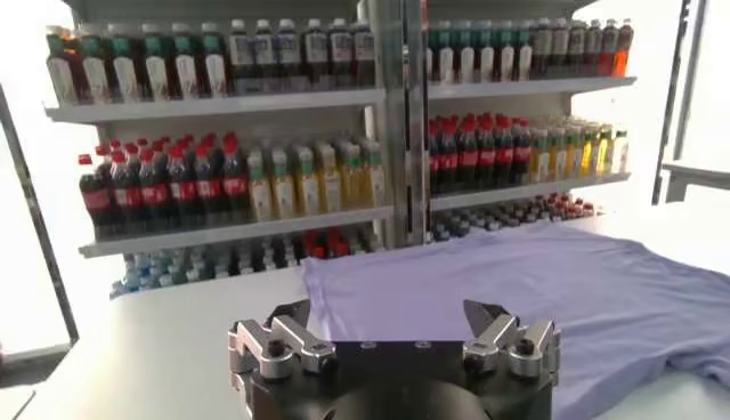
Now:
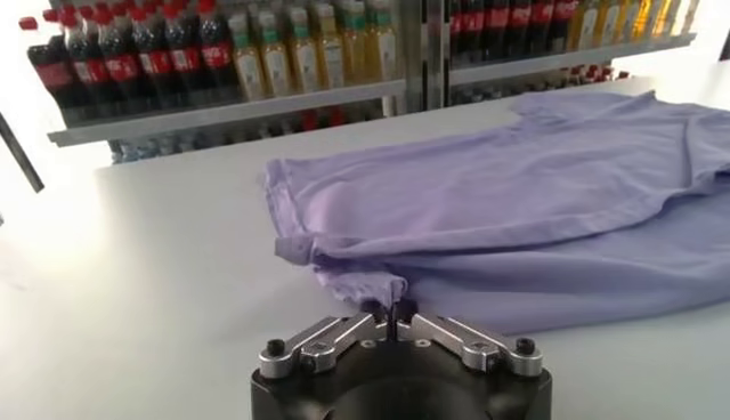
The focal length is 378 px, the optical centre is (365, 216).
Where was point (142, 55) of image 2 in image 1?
[173, 184]
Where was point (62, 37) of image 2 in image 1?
[108, 168]
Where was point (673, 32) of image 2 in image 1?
[613, 170]
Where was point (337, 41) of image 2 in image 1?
[336, 175]
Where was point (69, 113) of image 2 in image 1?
[101, 230]
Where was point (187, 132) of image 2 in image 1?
[199, 247]
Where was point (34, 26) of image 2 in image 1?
[90, 162]
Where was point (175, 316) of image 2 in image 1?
out of view
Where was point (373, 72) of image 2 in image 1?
[366, 200]
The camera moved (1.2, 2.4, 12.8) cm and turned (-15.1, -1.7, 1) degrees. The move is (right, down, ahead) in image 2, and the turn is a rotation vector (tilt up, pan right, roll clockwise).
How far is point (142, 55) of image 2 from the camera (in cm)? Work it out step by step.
In image 1: (173, 184)
Lens distortion: small
Corrected for the turn = (173, 184) rotated by (15.1, 1.7, -1) degrees = (175, 84)
Shift in x = 175 - 142 = 33 px
Pixels from centre = 175 - 365 = -190 px
Depth = (focal length * move right - pixels from centre * move ahead) / shift = (378 * 1.2 - (-190) * 12.8) / 33 = (453.6 - (-2432)) / 33 = 2885.6 / 33 = 87.4 cm
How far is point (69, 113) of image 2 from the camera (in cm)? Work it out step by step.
In image 1: (101, 230)
Lens distortion: small
Corrected for the turn = (101, 230) rotated by (15.1, 1.7, -1) degrees = (111, 134)
Shift in x = 111 - 69 = 42 px
Pixels from centre = 111 - 365 = -254 px
Depth = (focal length * move right - pixels from centre * move ahead) / shift = (378 * 1.2 - (-254) * 12.8) / 42 = (453.6 - (-3251.2)) / 42 = 3704.8 / 42 = 88.2 cm
